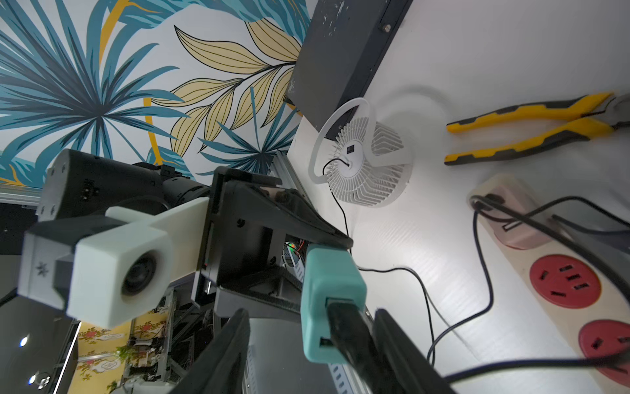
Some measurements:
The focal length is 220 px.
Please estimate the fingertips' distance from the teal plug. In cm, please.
About 1.8 centimeters.
